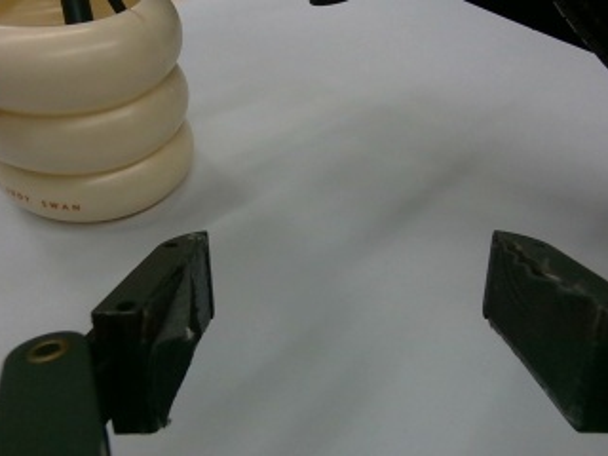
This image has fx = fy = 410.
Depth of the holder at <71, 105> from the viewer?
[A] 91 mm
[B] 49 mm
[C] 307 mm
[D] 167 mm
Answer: [D] 167 mm
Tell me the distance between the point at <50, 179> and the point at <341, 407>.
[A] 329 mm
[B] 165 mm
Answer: [B] 165 mm
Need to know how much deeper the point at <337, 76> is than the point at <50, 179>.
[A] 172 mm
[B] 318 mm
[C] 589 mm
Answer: [A] 172 mm
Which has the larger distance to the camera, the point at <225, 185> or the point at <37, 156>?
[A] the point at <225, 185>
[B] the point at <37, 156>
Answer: [A] the point at <225, 185>
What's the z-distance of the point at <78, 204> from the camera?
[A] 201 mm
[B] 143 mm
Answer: [A] 201 mm
